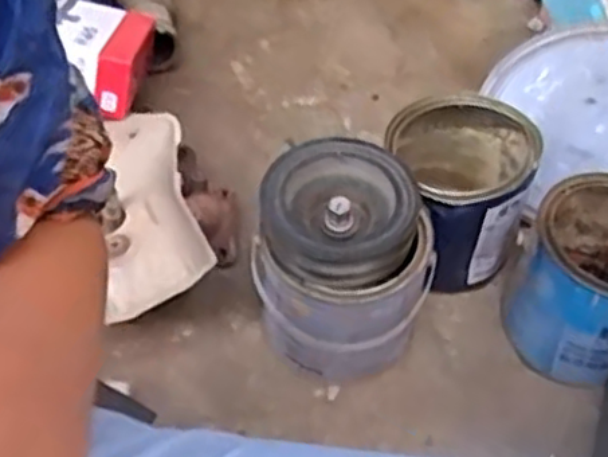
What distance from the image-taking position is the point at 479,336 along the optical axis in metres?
0.893

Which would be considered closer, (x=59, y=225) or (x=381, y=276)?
(x=59, y=225)

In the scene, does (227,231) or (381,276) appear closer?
(381,276)

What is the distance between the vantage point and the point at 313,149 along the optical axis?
30.94 inches

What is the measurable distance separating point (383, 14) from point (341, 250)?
685 millimetres

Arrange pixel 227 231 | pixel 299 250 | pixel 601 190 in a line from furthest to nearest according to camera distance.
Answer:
pixel 227 231, pixel 601 190, pixel 299 250

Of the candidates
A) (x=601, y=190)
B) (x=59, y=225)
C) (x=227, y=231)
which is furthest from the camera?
(x=227, y=231)

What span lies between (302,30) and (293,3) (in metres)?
0.063

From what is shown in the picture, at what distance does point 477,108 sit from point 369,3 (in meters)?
0.461

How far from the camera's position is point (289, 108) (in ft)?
3.695

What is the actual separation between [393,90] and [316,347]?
0.511 m

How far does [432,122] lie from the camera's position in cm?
94.3

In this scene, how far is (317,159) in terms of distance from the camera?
79.1 cm

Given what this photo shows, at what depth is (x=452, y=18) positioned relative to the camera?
1288 mm

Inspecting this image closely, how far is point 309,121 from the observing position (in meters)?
1.116

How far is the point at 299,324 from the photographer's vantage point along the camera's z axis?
29.96 inches

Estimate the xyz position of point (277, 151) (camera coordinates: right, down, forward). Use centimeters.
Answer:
(-3.4, -9.9, 109.0)

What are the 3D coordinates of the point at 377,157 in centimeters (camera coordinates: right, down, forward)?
(6.8, -6.5, 78.5)

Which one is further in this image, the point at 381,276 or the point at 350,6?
the point at 350,6

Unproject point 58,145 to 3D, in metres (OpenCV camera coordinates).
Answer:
(-0.082, -0.027, 0.287)

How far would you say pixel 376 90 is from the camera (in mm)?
1163

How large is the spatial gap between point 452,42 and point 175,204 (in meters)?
0.567

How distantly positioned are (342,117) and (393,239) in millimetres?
417
